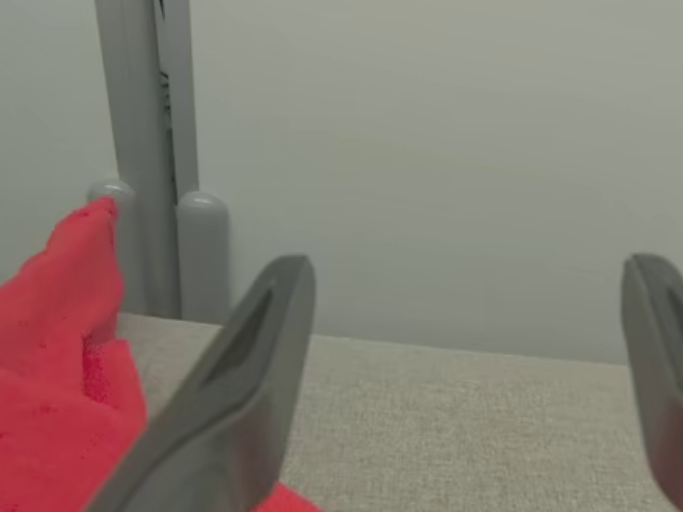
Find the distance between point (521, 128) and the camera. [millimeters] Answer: 556
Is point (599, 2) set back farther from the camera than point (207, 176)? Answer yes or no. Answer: no
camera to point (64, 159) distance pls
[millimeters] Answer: 632
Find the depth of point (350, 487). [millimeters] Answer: 273
